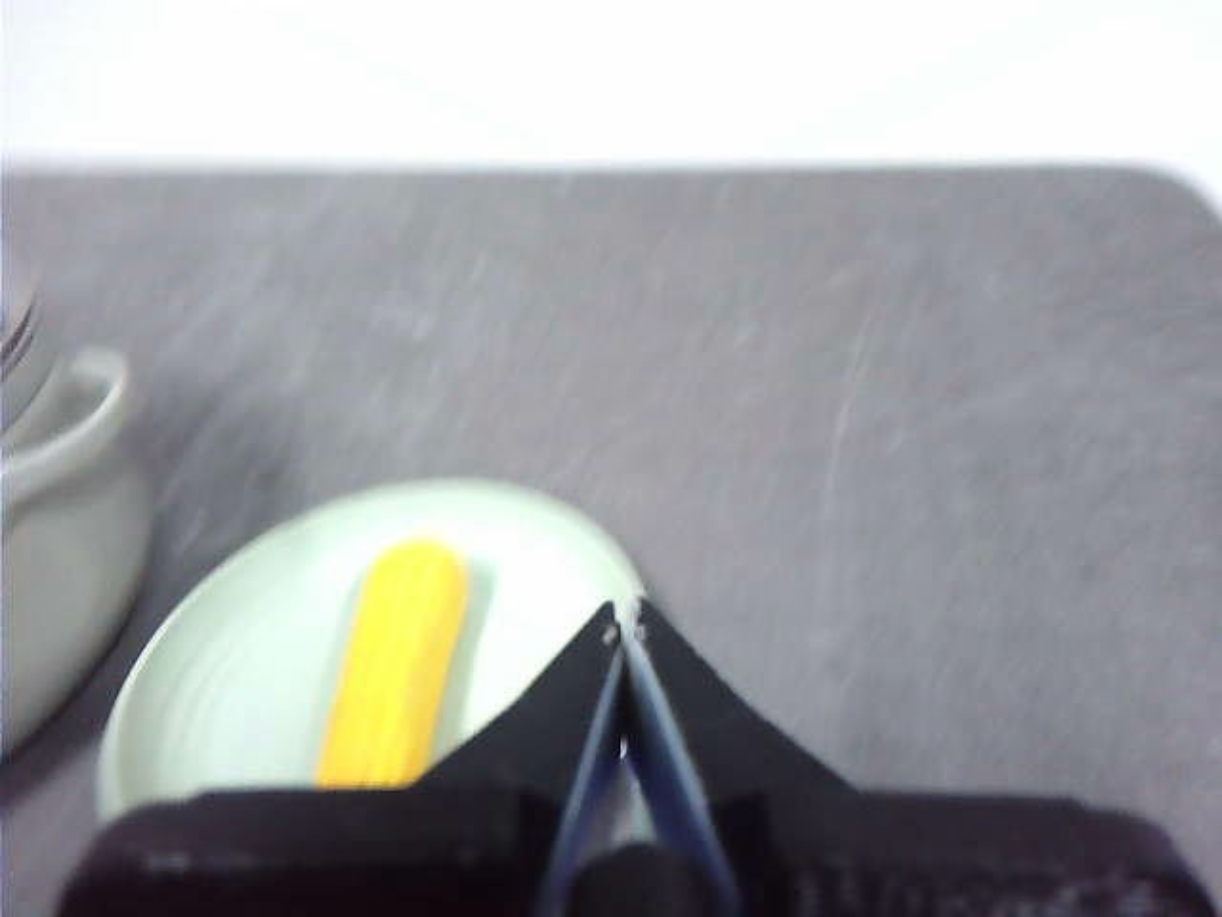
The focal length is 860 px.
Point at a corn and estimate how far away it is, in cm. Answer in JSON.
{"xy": [413, 593], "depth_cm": 33.8}
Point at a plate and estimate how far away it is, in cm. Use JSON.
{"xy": [222, 705], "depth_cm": 34.4}
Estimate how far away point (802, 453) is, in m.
0.46
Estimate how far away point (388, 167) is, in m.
0.81
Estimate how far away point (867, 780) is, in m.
0.31
